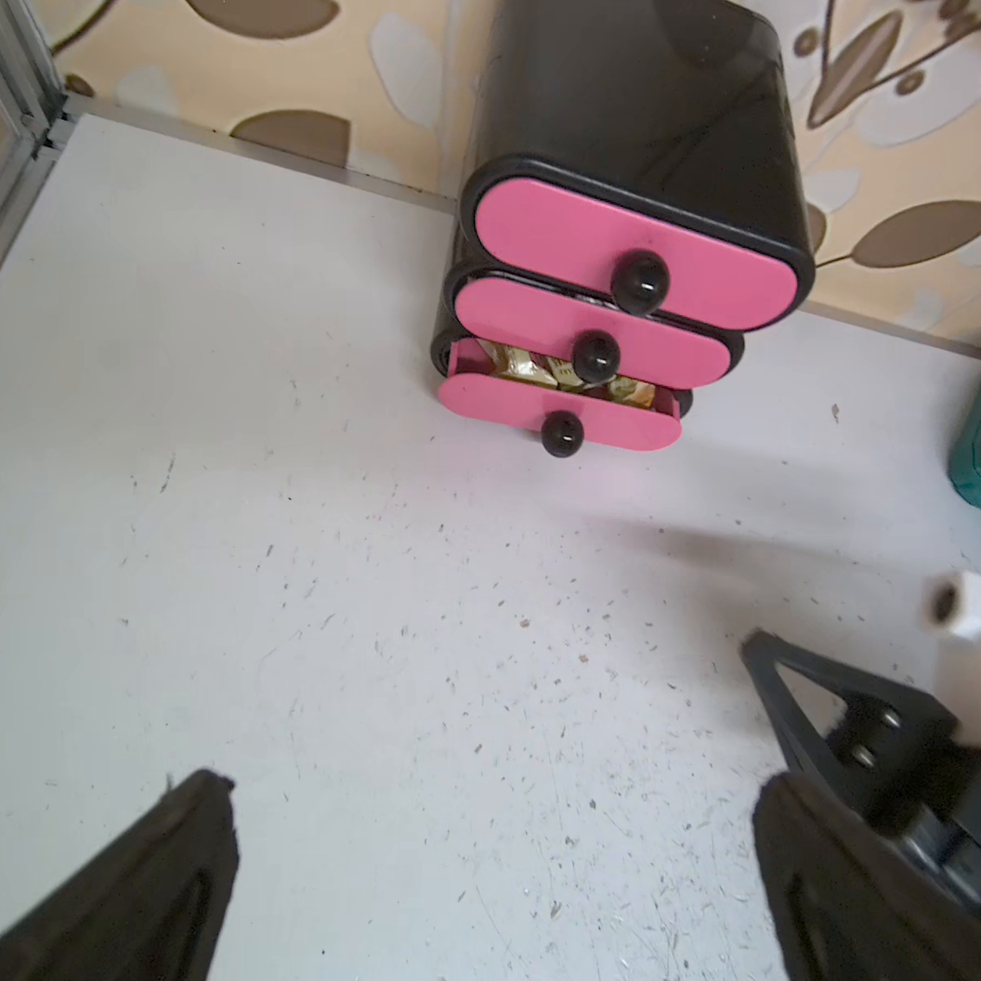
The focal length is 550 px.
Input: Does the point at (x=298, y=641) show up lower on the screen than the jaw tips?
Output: No.
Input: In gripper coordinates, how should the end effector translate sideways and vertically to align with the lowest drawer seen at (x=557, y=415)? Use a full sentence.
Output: To line the gripper up with the lowest drawer seen at (x=557, y=415) in its own frame, it should move 4.0cm right and 4.3cm down.
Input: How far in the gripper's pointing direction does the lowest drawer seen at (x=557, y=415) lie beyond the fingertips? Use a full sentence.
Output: The along-axis distance from the fingertips to the lowest drawer seen at (x=557, y=415) works out to 30.1cm.
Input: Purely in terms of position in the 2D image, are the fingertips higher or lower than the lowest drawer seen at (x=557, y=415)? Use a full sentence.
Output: The fingertips are lower in the 2D image.
